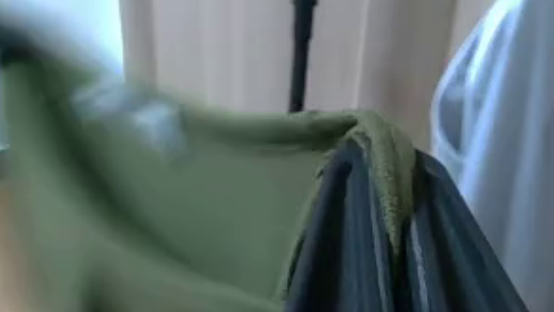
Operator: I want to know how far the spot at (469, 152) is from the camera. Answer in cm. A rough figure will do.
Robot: The depth is 39 centimeters.
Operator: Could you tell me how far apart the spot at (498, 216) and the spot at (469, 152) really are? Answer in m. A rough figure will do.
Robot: 0.07 meters
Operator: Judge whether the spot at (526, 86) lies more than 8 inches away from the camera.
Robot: Yes
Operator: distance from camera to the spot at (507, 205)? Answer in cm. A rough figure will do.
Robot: 42 centimeters from the camera.
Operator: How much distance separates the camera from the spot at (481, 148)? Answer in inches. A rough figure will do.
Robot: Looks like 15 inches.
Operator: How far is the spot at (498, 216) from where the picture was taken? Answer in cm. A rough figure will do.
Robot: The spot at (498, 216) sits about 42 centimeters away.
